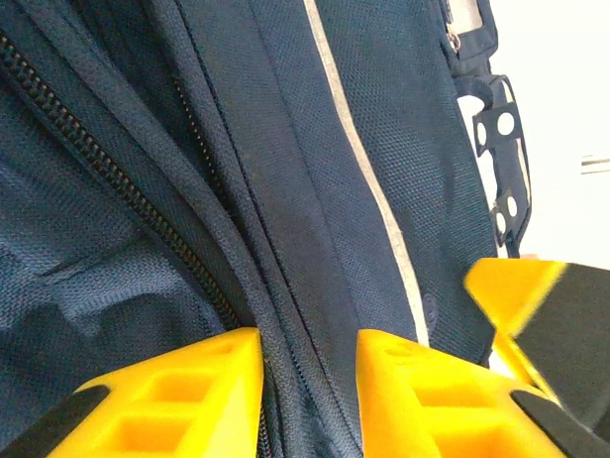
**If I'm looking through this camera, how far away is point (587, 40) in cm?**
Maybe 52 cm.

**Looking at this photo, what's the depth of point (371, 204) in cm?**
Estimated at 13 cm.

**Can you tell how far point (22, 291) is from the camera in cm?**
The camera is 8 cm from point (22, 291).

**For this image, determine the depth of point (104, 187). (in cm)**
Approximately 8 cm.

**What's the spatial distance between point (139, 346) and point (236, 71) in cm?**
Estimated: 7 cm.

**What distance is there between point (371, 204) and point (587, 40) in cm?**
I get 58 cm.

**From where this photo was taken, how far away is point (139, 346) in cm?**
Looks like 9 cm.

